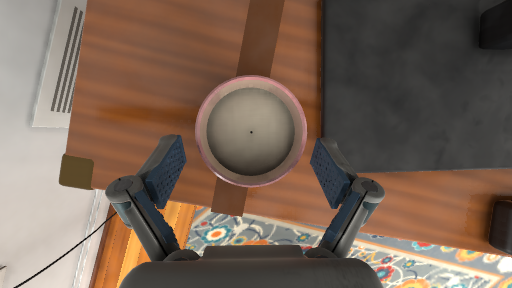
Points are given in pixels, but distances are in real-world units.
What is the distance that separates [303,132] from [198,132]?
0.07m

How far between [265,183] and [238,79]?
70 millimetres

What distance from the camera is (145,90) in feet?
0.62

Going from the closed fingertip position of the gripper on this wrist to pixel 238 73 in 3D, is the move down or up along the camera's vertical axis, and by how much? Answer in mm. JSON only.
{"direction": "up", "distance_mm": 79}

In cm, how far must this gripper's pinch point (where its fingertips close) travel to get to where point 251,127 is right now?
1.7

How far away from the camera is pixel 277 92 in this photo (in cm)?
12.9

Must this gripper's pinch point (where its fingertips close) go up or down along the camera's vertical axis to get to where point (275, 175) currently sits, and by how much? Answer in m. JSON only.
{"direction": "down", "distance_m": 0.018}

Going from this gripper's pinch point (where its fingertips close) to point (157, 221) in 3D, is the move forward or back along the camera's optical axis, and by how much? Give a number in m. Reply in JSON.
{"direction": "back", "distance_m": 0.063}

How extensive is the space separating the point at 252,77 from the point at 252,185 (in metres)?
0.07

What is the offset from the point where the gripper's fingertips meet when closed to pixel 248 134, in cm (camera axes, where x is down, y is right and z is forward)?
(-1.1, -0.1, 0.2)

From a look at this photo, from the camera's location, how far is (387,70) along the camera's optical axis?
190 mm

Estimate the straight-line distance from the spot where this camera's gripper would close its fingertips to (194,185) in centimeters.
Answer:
9.8

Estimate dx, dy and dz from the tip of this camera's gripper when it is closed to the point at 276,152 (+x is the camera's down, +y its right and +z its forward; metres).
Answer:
(0.003, 0.021, 0.004)

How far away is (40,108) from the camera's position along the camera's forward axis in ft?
1.33

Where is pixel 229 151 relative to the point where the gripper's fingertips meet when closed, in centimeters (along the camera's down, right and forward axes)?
(0.2, -1.6, 0.2)

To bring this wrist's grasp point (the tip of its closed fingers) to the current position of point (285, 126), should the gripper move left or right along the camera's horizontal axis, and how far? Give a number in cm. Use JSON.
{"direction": "right", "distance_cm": 2.8}

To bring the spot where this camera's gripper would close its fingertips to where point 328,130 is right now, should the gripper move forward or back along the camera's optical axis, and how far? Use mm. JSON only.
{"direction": "forward", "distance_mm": 54}

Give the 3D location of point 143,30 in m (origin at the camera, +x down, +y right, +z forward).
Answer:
(-0.117, -0.116, 0.186)

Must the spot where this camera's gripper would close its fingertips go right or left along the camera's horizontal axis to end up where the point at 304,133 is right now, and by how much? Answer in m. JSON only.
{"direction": "right", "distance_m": 0.037}

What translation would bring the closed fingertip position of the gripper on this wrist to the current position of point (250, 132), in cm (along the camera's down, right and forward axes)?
(-1.2, 0.1, -0.5)
